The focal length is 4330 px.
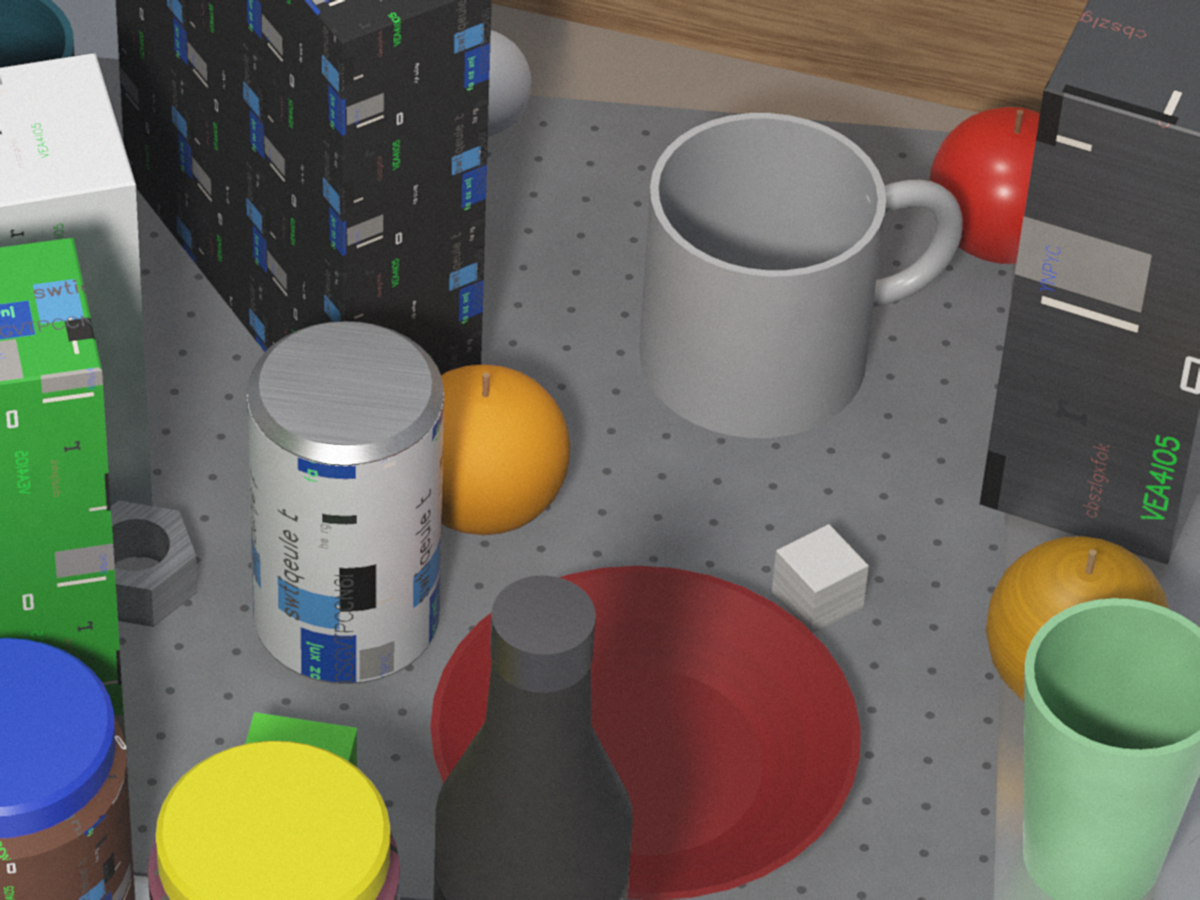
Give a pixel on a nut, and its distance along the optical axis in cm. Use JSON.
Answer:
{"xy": [161, 545], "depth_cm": 154.8}

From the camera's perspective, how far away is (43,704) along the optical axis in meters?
1.363

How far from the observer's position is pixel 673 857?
146.8 centimetres

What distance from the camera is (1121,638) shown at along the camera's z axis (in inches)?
56.90

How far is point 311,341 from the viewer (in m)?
1.465

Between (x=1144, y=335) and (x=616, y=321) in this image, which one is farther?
(x=616, y=321)

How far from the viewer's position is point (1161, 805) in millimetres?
1421

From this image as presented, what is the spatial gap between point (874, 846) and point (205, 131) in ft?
1.202

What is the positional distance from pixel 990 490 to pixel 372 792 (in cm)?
35.8

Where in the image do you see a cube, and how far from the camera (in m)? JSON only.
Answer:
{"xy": [820, 578], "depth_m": 1.532}

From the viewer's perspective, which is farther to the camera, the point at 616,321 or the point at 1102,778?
the point at 616,321

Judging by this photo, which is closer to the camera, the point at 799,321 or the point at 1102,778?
the point at 1102,778

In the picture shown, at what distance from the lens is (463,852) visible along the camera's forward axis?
1.296 m

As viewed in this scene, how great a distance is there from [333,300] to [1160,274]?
29.5 centimetres

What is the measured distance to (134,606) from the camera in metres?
1.529

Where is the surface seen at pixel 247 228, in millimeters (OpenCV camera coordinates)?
(-130, -82, 1594)

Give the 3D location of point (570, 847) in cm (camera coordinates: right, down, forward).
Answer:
(-0.9, 11.8, 128.8)

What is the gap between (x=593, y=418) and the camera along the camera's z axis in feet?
5.294

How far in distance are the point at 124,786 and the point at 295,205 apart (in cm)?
26.1
